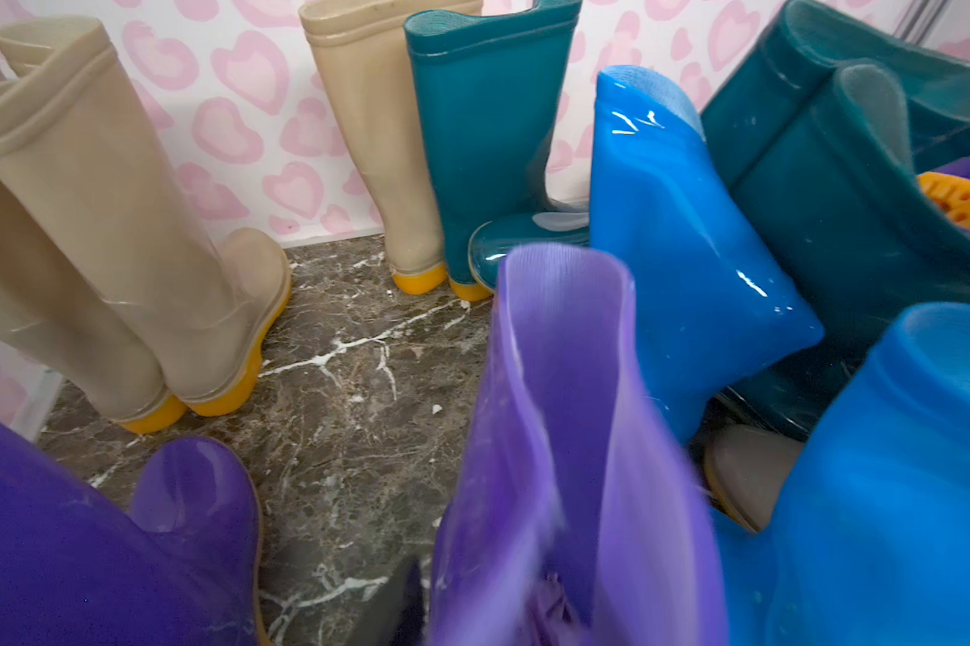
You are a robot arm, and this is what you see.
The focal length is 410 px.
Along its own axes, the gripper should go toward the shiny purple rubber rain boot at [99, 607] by 16 centimetres to the left and 7 centimetres down.
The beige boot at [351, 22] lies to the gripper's left.
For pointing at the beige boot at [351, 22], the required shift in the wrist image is up.
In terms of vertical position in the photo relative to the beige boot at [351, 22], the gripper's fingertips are further down.
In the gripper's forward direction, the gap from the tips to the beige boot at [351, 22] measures 31 centimetres.
